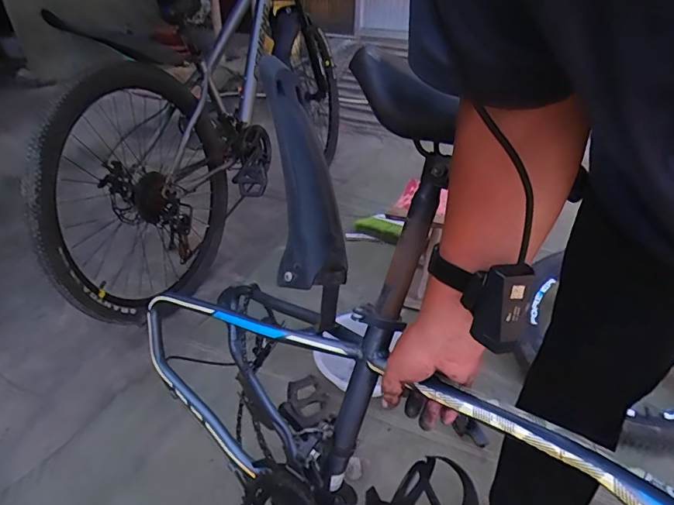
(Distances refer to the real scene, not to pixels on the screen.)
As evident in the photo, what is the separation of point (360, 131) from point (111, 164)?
57.56 inches

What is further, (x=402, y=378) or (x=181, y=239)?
(x=181, y=239)

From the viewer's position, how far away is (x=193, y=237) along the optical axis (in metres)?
1.317

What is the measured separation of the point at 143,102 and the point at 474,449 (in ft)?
3.417

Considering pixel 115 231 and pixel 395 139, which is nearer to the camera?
pixel 115 231

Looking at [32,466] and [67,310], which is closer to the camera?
[32,466]

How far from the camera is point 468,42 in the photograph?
29.3cm

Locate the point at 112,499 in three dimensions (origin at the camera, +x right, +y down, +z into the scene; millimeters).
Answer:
(-419, 462, 877)

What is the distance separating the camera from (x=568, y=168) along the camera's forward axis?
346 mm

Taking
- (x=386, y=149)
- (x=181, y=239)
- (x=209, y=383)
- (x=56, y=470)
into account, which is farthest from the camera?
(x=386, y=149)

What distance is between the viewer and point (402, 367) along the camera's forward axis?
0.468m

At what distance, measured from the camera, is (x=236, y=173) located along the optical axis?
1385mm

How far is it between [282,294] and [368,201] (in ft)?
2.820

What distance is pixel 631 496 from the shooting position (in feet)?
1.228

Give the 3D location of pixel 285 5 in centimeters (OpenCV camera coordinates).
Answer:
(-17.0, -81.9, 156.0)

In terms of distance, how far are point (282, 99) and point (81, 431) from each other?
0.857 m

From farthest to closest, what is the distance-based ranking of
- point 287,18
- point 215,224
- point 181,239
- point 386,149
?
point 386,149 > point 287,18 > point 215,224 > point 181,239

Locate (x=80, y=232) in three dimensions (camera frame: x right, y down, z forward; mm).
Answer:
(-548, -42, 1004)

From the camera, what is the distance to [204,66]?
123.2cm

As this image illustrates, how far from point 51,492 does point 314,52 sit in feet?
5.184

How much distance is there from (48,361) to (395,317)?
1048mm

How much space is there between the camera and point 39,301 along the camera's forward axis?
131.3cm

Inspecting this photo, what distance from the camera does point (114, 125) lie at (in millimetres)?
1060
